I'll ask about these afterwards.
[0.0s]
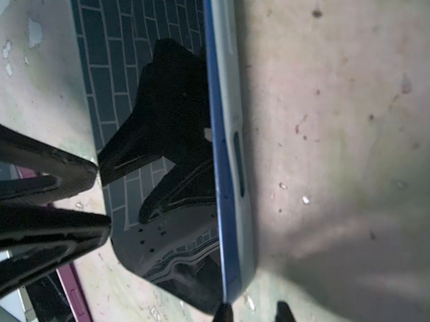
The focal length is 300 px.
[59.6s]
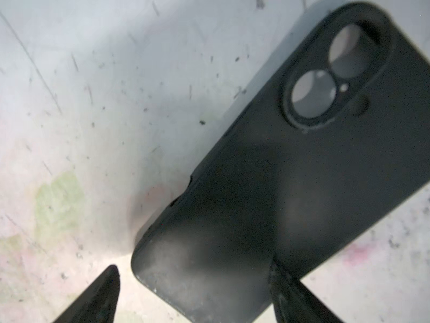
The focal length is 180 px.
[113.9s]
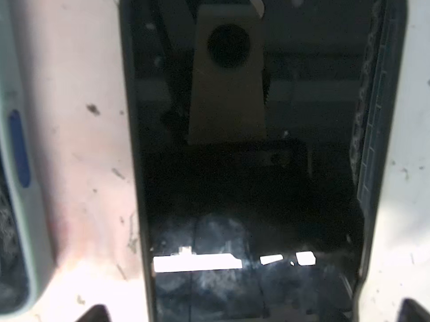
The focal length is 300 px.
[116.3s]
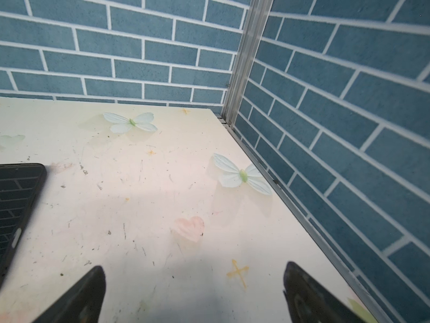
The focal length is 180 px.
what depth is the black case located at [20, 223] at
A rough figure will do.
Approximately 18 cm
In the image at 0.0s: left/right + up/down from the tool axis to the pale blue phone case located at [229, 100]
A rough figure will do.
Left 0 cm, up 6 cm
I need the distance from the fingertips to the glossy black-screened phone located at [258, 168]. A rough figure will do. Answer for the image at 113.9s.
Approximately 4 cm
